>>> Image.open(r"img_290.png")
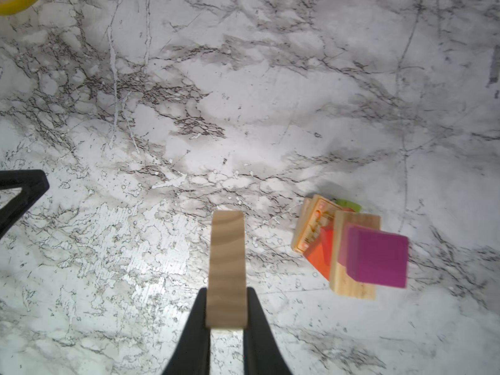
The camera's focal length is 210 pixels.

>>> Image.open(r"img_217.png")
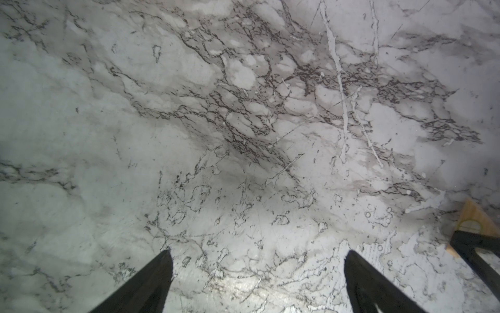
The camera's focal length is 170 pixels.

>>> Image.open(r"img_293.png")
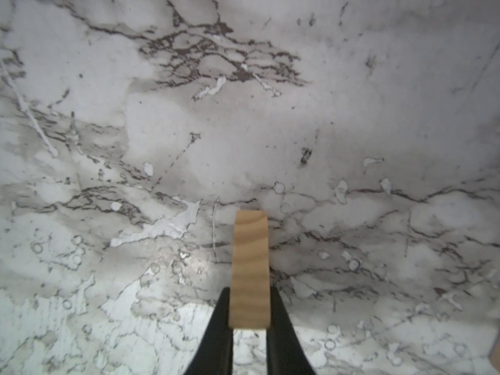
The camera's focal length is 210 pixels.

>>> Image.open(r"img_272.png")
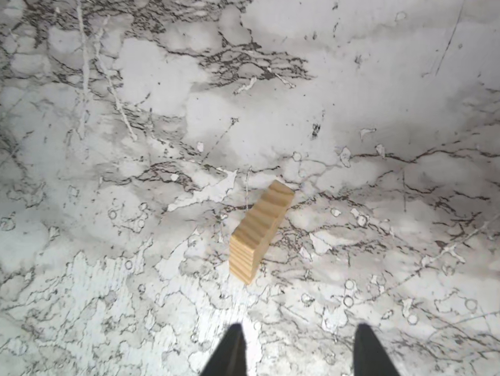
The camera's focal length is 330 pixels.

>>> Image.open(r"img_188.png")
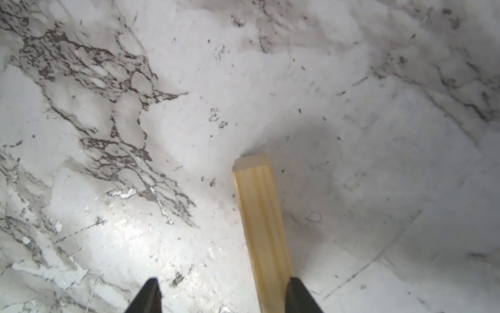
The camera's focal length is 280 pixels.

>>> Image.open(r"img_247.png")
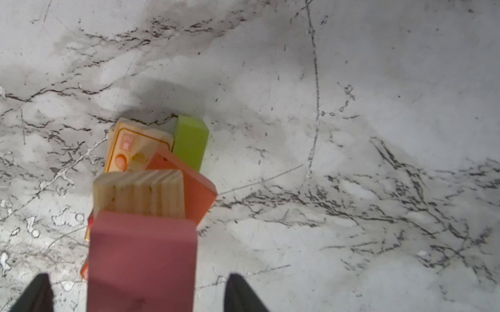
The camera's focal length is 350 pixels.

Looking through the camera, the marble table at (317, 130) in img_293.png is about 0.087 m away.
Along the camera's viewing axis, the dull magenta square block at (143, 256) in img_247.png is 0.097 m out.
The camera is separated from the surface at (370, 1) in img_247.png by 0.200 m.
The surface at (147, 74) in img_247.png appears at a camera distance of 0.182 m.
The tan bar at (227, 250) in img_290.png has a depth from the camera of 0.085 m.
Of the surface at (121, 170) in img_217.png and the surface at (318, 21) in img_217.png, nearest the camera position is the surface at (121, 170) in img_217.png.
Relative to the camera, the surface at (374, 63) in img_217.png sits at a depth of 0.182 m.
